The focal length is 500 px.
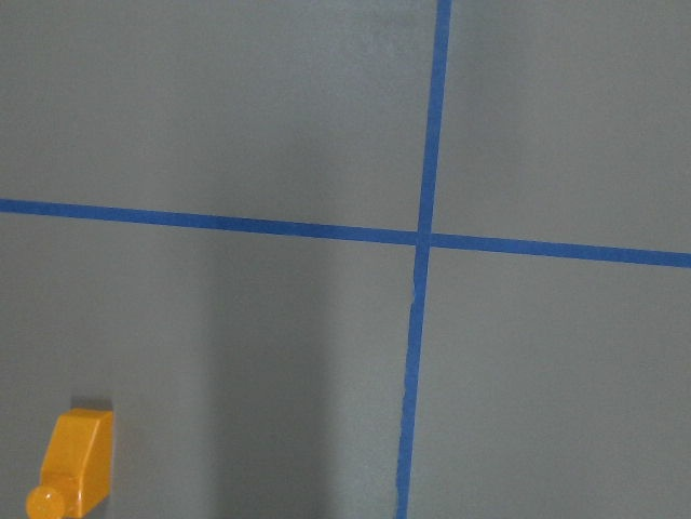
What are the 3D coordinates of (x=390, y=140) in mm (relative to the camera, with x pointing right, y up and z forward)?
(32, 86, 364)

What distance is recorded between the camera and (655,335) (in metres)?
0.358

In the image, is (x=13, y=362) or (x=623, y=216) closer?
(x=623, y=216)

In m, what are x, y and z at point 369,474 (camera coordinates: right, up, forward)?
(0.017, -0.160, 0.369)

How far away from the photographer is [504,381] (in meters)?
0.364

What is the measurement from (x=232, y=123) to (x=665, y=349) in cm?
35.5

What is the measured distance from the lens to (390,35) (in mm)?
363

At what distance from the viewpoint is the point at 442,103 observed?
362 mm

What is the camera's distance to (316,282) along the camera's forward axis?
1.210ft

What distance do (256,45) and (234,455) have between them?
0.305 metres

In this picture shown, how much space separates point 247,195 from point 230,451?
0.629ft

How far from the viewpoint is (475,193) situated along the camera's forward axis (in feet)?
1.188

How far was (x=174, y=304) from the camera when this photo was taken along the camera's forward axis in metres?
0.374

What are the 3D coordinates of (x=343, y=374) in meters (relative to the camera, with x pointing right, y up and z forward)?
(-0.002, -0.086, 0.369)

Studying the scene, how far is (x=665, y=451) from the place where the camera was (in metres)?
0.359

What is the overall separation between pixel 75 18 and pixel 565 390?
45.6 cm

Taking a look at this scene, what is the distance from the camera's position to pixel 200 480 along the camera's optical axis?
376 mm

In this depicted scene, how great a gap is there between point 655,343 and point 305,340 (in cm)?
25.3

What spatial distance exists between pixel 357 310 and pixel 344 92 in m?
0.160
